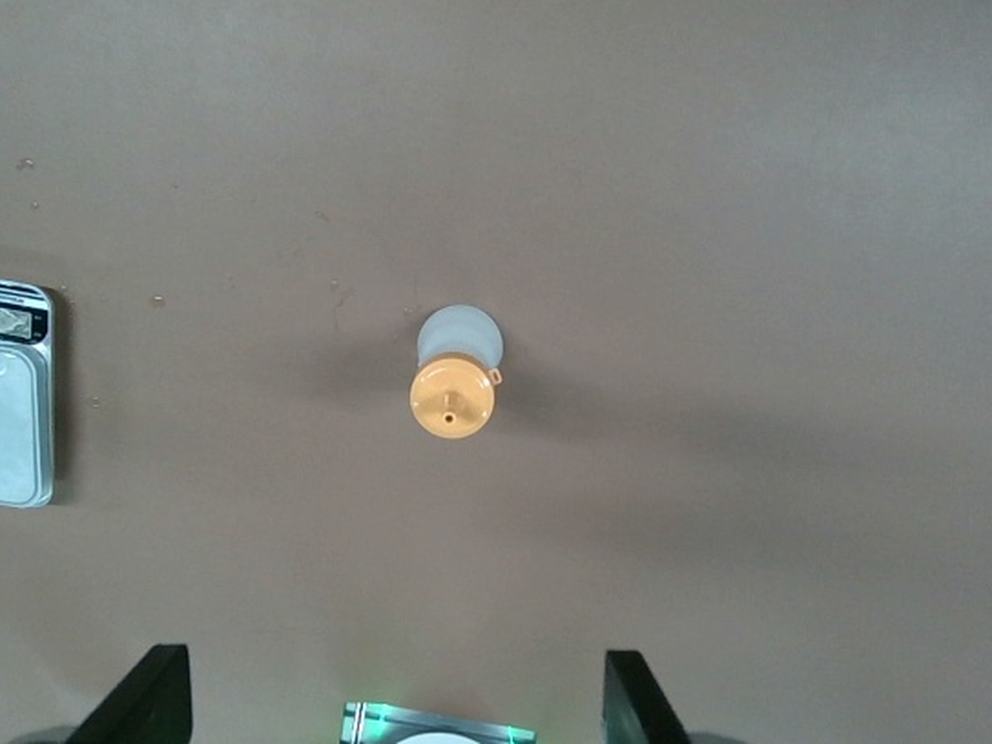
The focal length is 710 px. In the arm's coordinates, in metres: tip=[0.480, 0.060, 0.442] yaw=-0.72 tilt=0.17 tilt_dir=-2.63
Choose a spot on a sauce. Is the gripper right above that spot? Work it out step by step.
Sauce: at (456, 380)
Going straight down, the gripper lands at: (453, 378)
Offset right in the picture ≈ 0.001 m
Offset up in the picture ≈ -0.002 m
Picture right, in the arm's axes = (cos(yaw), sin(yaw)) = (cos(-0.72), sin(-0.72)) = (0.752, -0.659)
Picture up, in the arm's axes = (-sin(yaw), cos(yaw)) = (0.659, 0.752)
Move = offset right × picture right + offset up × picture up = 0.001 × (0.752, -0.659) + (-0.002) × (0.659, 0.752) = (-0.001, -0.002) m
Goal = tip + move = (0.480, 0.060) + (-0.001, -0.002) = (0.479, 0.058) m
Length of the move = √((-0.001)² + (-0.002)²) = 0.002 m
Lined up (within 0.02 m)? 0.002 < 0.02, so yes
